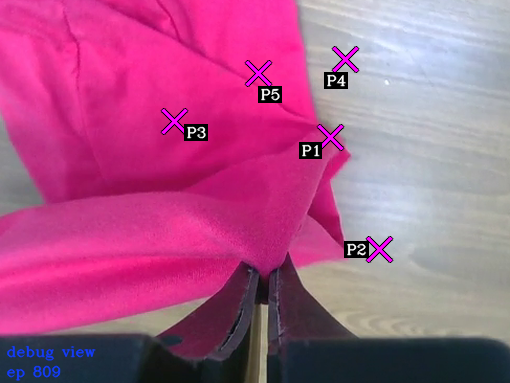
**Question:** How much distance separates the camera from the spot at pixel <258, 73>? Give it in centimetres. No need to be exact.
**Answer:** 27

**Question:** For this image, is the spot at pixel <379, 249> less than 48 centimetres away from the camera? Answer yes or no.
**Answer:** Yes.

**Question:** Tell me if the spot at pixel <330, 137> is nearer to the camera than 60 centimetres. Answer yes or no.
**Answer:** Yes.

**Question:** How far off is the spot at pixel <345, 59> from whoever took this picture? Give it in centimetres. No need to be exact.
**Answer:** 27

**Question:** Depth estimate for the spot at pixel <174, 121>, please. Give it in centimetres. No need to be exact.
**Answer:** 29

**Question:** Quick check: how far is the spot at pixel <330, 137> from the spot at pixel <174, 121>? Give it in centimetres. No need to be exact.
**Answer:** 11

